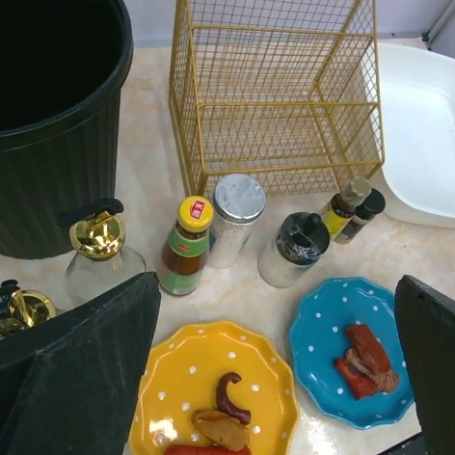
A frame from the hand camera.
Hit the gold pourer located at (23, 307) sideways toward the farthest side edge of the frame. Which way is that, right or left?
Right.
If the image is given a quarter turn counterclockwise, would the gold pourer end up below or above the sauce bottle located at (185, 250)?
Below.
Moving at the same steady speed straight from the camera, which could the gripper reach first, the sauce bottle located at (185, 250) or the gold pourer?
The gold pourer.
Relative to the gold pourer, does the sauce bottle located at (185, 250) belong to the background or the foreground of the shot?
The background.
